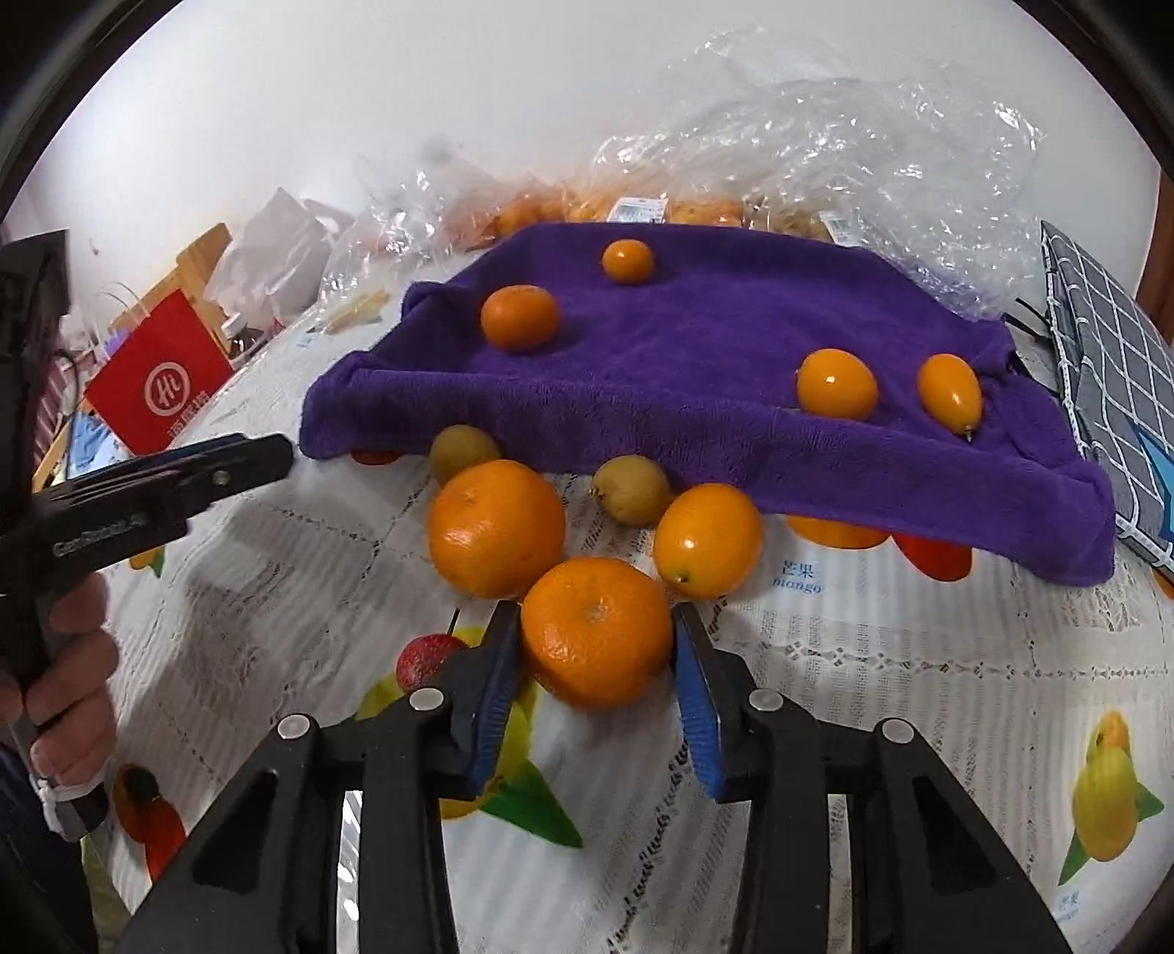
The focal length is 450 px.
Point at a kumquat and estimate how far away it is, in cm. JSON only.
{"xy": [706, 540], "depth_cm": 12.1}
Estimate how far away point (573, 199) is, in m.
0.377
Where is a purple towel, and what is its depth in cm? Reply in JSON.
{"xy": [697, 346], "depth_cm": 21.9}
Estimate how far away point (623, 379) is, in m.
0.206
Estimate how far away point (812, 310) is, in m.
0.233
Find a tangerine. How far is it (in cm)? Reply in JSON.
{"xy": [519, 318], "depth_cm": 21.3}
